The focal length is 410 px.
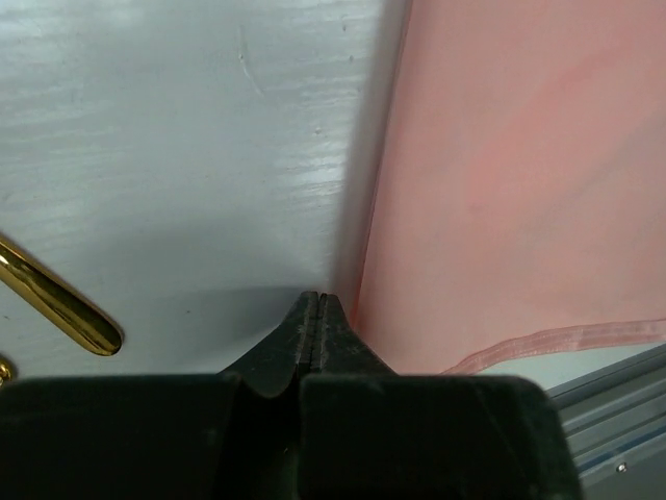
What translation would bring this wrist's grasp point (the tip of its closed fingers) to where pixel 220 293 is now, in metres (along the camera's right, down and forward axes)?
(-0.034, -0.003, -0.010)

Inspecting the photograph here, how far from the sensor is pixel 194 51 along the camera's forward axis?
0.107 m

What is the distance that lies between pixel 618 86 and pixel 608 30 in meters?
0.023

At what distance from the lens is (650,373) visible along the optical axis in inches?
10.84

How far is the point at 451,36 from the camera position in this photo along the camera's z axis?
5.01 inches

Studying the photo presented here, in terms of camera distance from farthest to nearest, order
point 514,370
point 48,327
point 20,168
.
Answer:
point 514,370, point 48,327, point 20,168

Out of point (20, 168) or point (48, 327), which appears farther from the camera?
point (48, 327)

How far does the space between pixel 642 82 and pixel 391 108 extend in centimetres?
10.9

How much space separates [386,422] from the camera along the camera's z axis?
0.104ft

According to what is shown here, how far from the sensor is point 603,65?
150 mm

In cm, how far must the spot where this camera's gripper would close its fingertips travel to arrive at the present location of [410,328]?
5.0

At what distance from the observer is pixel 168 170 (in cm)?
11.7

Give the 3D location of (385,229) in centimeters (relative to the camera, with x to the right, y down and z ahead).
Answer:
(1.8, -1.0, 15.1)

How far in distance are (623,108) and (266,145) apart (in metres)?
0.145

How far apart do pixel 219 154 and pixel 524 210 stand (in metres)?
0.124

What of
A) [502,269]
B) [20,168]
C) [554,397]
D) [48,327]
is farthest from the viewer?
[554,397]

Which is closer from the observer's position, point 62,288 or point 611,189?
point 62,288

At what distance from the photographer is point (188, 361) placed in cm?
14.6

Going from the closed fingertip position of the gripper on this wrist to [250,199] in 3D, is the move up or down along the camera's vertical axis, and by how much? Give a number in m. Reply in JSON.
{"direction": "up", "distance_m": 0.034}

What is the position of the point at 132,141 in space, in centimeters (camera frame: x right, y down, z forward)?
(-5.6, -3.1, 11.0)

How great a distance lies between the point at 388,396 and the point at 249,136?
104mm

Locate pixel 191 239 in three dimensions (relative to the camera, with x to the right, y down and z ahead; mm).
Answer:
(-46, -5, 129)

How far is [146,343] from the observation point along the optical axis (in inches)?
5.45

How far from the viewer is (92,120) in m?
0.105

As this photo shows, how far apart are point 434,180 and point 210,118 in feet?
0.261

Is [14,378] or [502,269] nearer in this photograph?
[14,378]

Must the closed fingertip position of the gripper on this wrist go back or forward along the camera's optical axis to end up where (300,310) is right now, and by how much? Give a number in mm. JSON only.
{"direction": "back", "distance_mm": 29}
